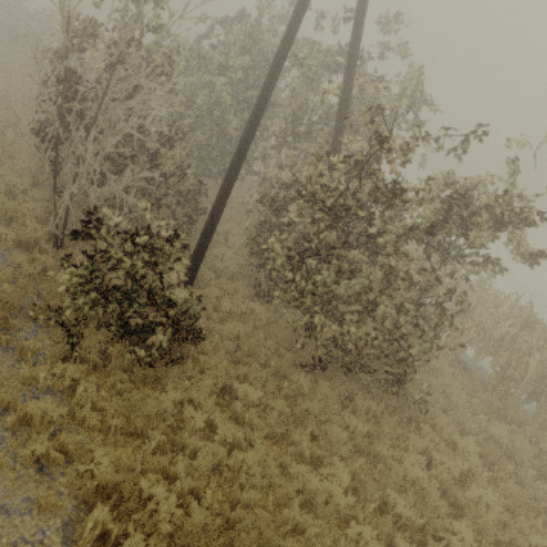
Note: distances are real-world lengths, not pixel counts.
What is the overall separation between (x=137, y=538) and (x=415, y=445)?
5.40 metres

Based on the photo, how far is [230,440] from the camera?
25.6ft

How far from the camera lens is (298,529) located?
23.6ft

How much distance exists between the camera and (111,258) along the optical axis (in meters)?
8.15

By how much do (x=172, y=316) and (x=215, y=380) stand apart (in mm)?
1625

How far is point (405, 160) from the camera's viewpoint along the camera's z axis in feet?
23.5

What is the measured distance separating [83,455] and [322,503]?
3.47 metres

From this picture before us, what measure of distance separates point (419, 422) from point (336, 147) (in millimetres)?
6070

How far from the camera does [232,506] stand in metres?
7.05

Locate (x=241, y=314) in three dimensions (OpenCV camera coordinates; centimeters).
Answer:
(-80, 93, 1172)

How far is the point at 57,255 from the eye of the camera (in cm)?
1078

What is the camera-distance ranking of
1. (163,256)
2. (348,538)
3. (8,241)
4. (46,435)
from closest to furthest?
(46,435)
(348,538)
(163,256)
(8,241)

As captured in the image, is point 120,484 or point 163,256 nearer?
point 120,484

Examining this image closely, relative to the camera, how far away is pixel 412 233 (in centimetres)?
786

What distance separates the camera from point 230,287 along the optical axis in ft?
40.1

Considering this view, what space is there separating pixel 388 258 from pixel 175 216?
8.61m

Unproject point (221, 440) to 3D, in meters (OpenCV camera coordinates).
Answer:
(-0.85, 2.58, 7.92)

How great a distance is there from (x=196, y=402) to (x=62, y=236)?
511 centimetres

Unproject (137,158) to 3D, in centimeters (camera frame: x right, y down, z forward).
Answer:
(-366, -309, 1259)

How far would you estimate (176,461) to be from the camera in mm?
7190

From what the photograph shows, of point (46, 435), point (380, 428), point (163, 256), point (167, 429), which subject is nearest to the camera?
point (46, 435)

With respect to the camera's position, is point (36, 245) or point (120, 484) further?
point (36, 245)

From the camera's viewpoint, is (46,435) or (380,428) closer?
(46,435)
